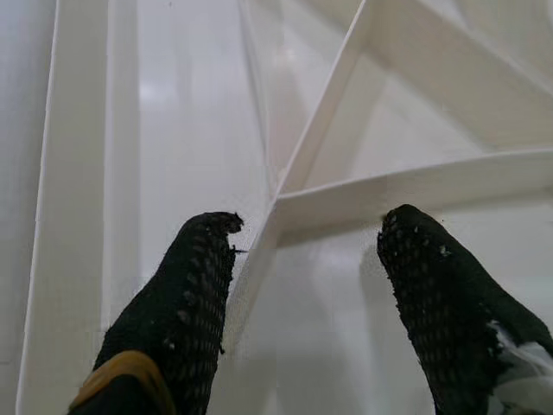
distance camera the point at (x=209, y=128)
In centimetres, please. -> 15.1 cm
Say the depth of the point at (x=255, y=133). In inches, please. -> 5.9 in
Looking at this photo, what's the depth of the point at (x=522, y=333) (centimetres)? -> 5.5 cm
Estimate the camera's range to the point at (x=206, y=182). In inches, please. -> 5.5 in
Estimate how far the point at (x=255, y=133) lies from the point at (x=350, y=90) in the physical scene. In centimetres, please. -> 4.6 cm
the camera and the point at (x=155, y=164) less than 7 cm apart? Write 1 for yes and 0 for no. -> 0
